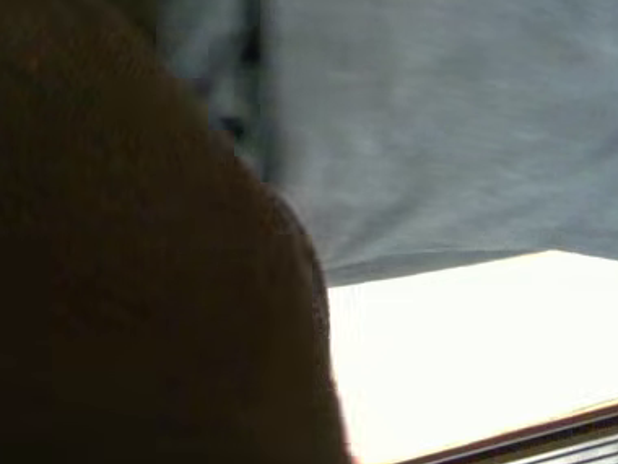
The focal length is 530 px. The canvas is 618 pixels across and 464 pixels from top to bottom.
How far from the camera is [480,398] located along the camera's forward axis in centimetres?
35.0

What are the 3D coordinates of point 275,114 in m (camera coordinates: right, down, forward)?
(-0.012, -0.043, 0.192)

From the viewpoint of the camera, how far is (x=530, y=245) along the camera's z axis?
26.5cm

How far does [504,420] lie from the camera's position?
1.238 ft

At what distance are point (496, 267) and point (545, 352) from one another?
0.093 meters

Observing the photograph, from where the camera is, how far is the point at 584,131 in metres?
0.229

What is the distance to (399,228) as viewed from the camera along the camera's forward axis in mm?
239

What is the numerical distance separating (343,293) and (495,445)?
206 millimetres

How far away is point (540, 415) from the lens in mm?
90

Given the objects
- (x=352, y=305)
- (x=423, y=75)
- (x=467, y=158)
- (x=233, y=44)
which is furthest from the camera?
(x=352, y=305)

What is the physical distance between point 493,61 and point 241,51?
0.307 feet

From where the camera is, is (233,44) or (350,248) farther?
(350,248)

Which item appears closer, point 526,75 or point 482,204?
point 526,75

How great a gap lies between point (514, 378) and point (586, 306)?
0.215ft

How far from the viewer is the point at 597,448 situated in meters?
0.076

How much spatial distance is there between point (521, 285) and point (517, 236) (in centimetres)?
3.9

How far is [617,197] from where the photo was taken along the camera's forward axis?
0.259m

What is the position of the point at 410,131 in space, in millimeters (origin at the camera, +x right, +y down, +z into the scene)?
(39, -39, 209)

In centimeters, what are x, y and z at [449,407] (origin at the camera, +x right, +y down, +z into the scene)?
(8.9, 11.3, 35.2)

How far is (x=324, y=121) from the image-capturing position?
0.650ft

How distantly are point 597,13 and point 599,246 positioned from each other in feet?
0.412

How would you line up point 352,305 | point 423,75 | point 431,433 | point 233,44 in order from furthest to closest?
point 431,433, point 352,305, point 423,75, point 233,44

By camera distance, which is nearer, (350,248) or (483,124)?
(483,124)
